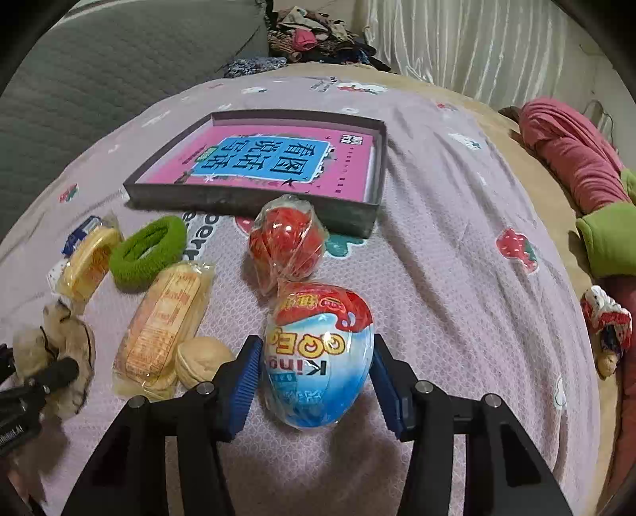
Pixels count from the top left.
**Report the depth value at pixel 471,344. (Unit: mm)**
138 mm.

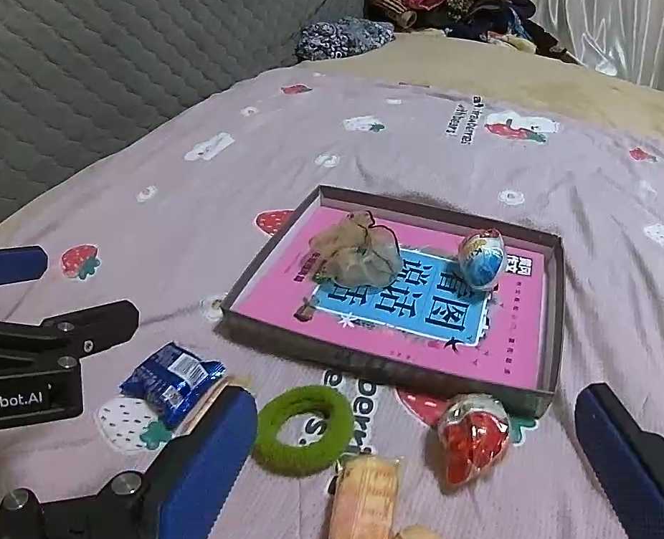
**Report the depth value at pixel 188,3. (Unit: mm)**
852 mm.

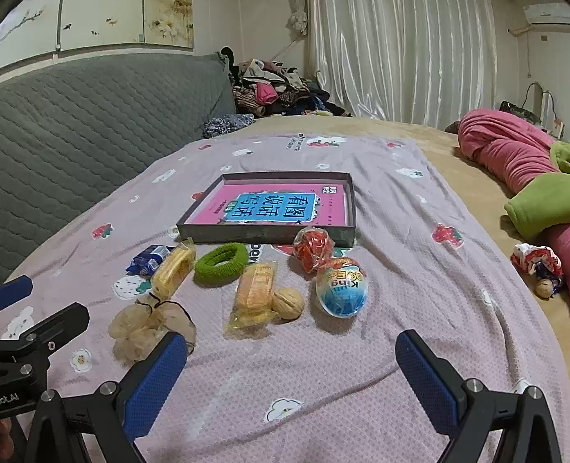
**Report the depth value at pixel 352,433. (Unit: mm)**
148 mm.

